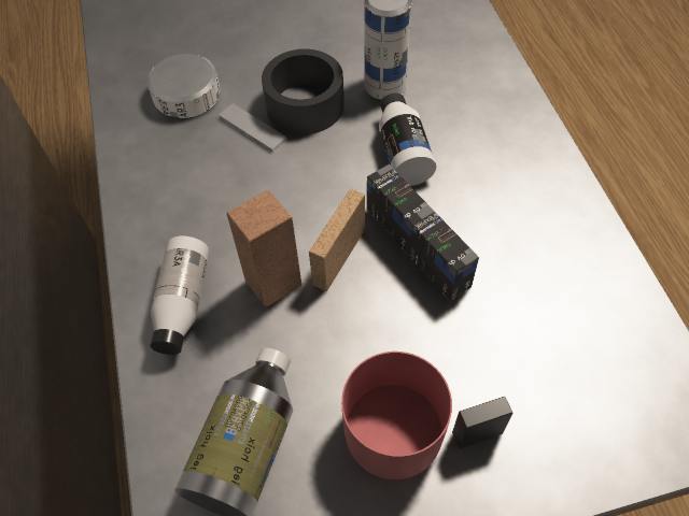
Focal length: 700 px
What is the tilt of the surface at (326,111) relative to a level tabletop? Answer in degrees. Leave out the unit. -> 90
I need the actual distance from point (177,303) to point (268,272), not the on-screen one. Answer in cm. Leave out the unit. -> 9
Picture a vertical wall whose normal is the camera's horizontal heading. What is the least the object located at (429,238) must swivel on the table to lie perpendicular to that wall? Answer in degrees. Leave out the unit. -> 33
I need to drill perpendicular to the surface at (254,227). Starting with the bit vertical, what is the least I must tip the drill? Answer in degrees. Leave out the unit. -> 0
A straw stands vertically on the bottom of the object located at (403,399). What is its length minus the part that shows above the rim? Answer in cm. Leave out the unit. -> 7
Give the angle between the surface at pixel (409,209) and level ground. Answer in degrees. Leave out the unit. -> 0
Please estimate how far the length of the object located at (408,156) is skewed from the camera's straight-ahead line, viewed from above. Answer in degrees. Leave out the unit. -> 9
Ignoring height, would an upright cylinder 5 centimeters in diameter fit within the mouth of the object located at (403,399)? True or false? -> true
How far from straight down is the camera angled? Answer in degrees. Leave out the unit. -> 33
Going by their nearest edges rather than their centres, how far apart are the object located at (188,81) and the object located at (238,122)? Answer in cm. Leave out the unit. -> 2
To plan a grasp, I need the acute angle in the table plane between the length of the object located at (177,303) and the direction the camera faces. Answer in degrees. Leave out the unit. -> 6
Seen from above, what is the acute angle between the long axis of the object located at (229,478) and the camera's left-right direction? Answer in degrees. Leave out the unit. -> 71
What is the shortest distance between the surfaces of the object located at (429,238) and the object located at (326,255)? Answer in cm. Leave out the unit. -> 2
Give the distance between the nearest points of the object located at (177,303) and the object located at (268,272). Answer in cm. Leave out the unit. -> 4
